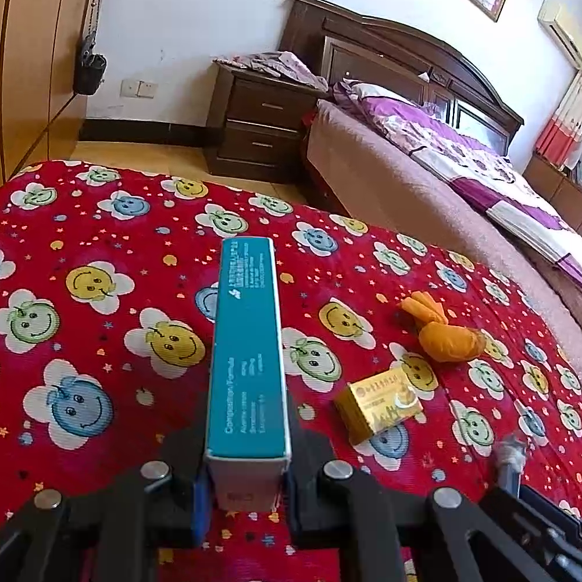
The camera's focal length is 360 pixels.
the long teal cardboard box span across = 18 mm
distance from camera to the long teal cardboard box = 91 mm
